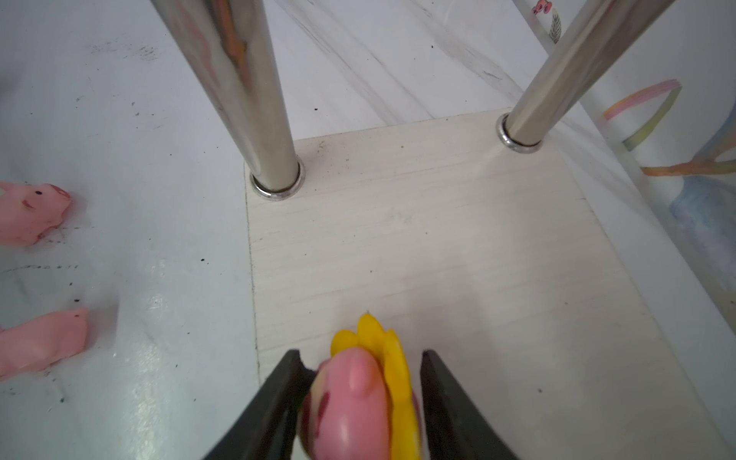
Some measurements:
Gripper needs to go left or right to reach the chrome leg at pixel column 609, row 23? right
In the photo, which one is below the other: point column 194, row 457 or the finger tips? point column 194, row 457
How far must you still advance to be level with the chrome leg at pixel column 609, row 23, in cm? 6.7
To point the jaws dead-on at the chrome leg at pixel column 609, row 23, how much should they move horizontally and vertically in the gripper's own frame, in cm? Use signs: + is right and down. (10.7, -10.7)
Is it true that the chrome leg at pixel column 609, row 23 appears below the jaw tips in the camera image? no
